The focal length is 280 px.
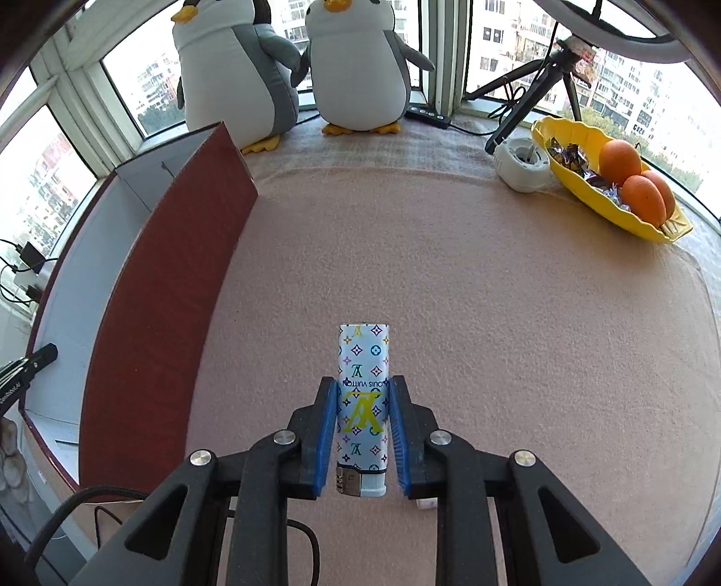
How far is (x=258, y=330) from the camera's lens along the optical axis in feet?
0.69

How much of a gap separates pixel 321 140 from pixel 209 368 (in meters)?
0.31

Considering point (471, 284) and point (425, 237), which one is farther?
point (425, 237)

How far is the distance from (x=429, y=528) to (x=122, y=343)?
22.8 cm

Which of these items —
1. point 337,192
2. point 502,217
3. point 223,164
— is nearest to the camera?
point 223,164

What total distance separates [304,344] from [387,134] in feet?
0.95

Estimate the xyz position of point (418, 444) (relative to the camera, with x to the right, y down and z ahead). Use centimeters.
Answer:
(1.7, 3.8, 7.4)

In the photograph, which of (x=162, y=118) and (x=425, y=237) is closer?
(x=425, y=237)

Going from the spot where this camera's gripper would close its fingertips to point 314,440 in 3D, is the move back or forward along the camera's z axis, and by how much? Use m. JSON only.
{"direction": "back", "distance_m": 0.053}

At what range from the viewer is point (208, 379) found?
0.20m

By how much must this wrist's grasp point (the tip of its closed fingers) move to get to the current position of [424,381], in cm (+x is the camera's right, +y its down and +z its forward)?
(4.2, 1.0, 5.4)

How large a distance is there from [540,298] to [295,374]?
8.07 inches

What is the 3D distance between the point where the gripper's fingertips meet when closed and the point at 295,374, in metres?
0.08

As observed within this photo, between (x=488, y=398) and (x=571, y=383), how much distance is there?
76mm

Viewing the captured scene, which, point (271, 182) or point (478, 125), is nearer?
point (271, 182)

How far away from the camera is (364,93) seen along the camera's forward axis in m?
0.26

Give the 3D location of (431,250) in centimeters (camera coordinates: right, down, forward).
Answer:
(5.9, -5.3, 22.6)

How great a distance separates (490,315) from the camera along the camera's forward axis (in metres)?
0.20

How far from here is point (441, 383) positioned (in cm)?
18.1

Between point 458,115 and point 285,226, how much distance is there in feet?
1.05

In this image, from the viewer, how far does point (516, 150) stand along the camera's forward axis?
0.728ft

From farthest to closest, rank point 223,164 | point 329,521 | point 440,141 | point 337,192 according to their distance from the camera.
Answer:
point 440,141, point 337,192, point 223,164, point 329,521

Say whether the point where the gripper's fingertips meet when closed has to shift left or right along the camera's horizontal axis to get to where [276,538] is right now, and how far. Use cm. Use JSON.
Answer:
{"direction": "left", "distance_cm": 1.9}

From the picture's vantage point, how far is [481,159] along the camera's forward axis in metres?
0.28

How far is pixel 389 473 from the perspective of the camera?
0.521ft

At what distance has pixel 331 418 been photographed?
9.2cm

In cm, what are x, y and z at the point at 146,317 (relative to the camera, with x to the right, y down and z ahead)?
(-14.1, 0.3, 14.3)
